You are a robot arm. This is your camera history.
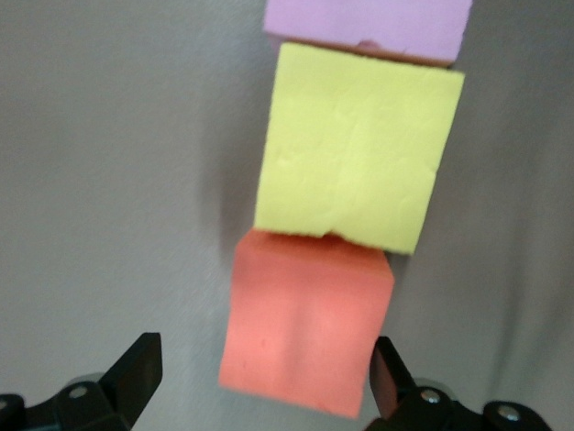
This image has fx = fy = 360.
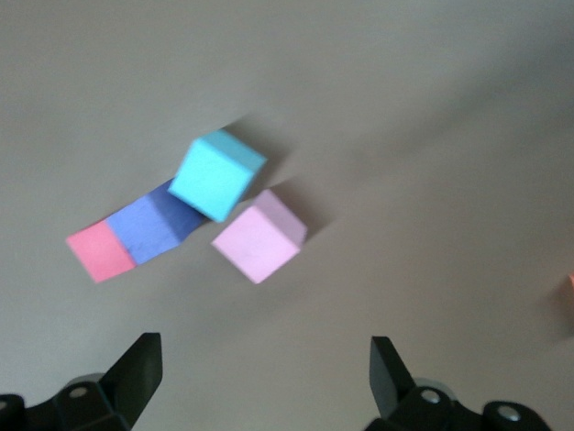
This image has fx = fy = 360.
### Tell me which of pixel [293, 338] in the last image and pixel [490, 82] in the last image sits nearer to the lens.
pixel [490, 82] in the last image

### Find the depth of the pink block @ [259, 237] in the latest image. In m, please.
0.342

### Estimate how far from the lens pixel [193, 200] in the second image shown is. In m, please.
0.337

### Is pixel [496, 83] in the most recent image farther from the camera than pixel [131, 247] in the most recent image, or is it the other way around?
pixel [131, 247] in the most recent image

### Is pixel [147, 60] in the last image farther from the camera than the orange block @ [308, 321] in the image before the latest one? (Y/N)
Y

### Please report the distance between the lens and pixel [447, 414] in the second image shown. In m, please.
0.097

